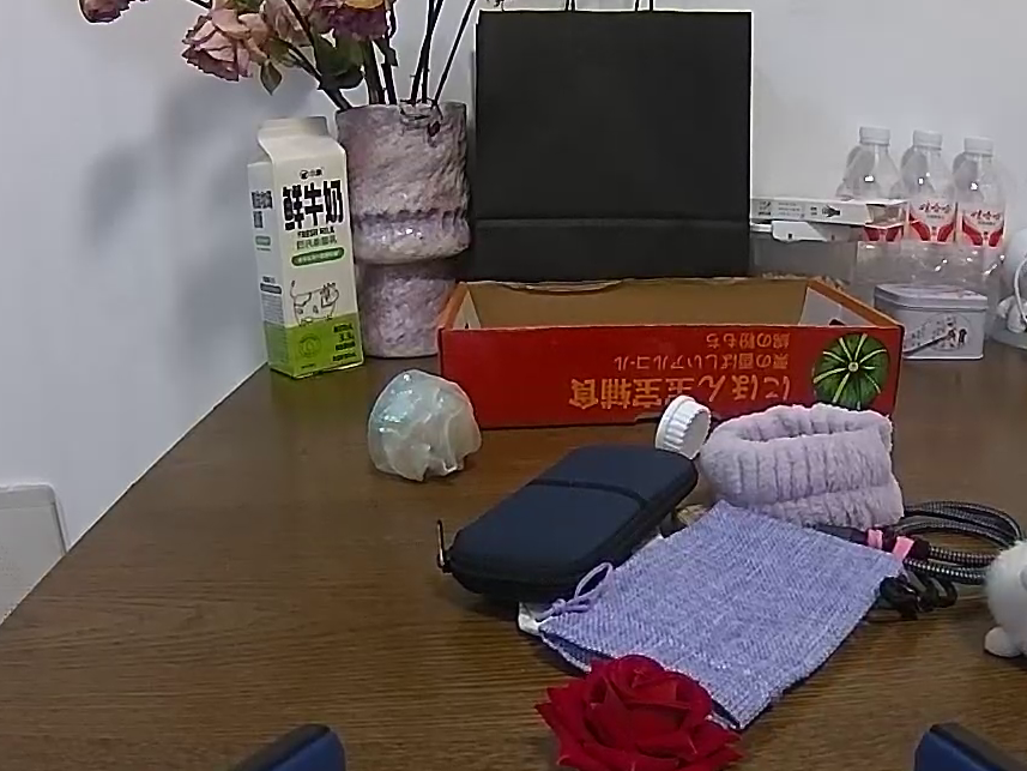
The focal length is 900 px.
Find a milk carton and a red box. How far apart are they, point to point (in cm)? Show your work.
Milk carton: at (298, 185), depth ≈ 70.4 cm
Red box: at (538, 353), depth ≈ 58.9 cm
Offset across the image ≈ 28.8 cm
Depth offset = 70.4 - 58.9 = 11.5 cm
Total distance = sqrt(offset across the image^2 + depth offset^2) = sqrt(28.8^2 + 11.5^2) = 31.0 cm
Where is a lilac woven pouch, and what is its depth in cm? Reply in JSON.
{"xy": [738, 602], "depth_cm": 36.3}
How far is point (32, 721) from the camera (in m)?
0.289
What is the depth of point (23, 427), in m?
0.914
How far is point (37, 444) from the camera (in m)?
0.924
